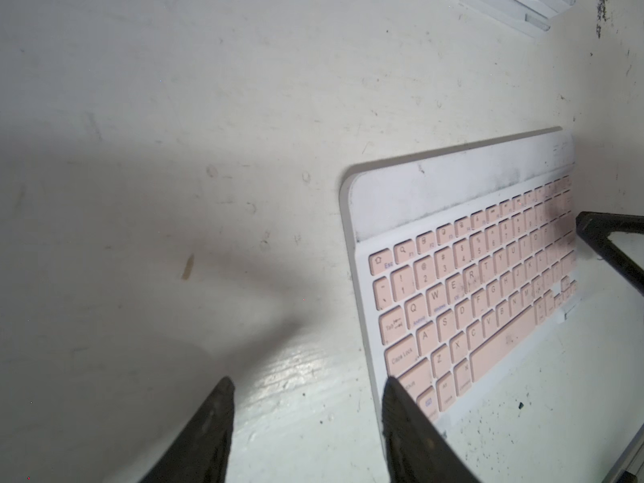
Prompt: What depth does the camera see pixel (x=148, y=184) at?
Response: Maybe 80 mm.

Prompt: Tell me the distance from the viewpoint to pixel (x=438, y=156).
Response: I'd estimate 153 mm.

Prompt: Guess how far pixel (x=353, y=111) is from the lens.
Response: I'd estimate 122 mm.

